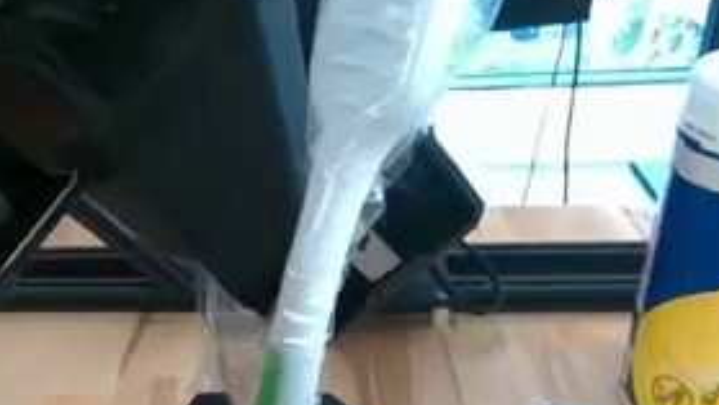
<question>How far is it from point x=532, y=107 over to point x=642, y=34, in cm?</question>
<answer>roughly 50.8 cm</answer>
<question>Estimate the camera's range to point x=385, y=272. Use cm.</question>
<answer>It's about 20.4 cm away.</answer>
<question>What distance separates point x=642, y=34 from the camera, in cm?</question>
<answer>Depth: 375.3 cm.</answer>
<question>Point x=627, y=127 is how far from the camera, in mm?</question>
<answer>3508 mm, roughly.</answer>
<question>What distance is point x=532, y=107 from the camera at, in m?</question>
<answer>Approximately 3.766 m.</answer>
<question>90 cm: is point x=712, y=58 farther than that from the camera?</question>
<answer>No</answer>
